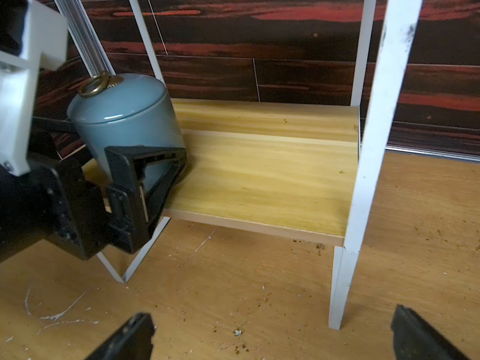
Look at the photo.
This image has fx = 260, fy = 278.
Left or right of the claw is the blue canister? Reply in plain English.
Left.
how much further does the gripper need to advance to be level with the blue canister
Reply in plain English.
I'd say 0.127 m.
